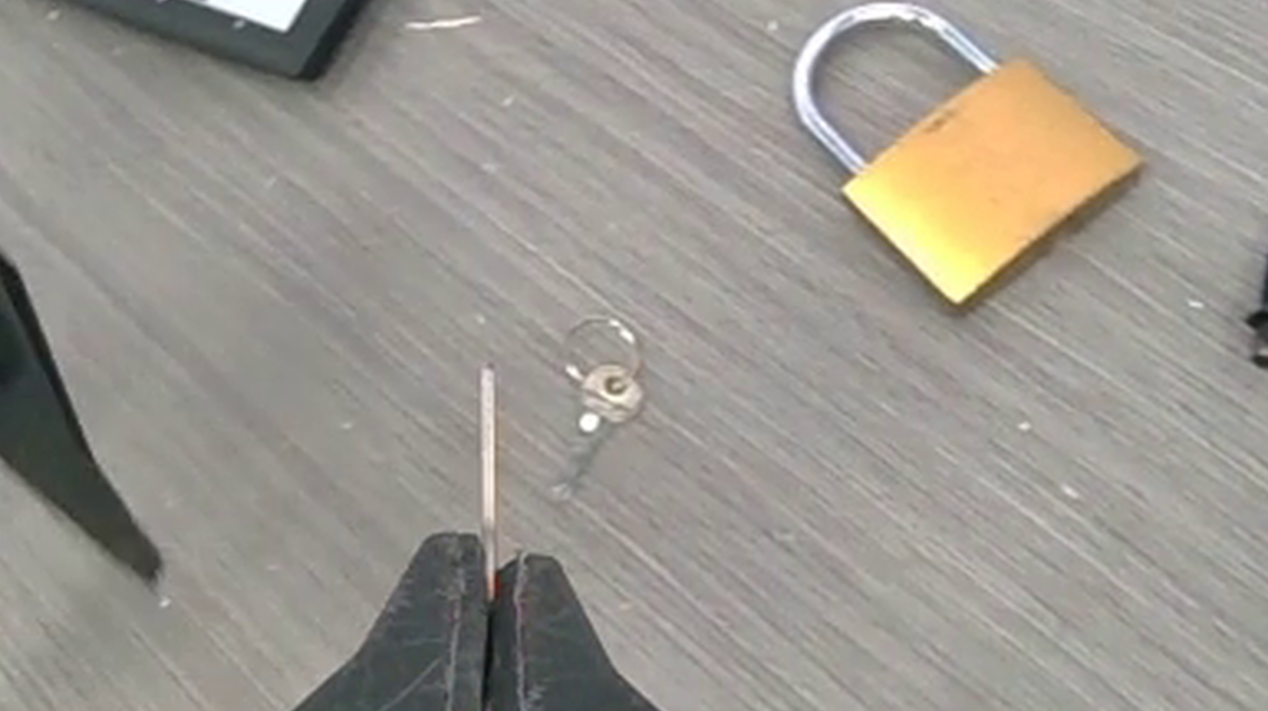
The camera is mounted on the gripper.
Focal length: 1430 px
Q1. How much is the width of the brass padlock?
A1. Approx. 6.3 centimetres

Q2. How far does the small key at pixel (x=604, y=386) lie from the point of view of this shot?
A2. Approx. 42.8 centimetres

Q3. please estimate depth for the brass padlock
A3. Approx. 40.1 centimetres

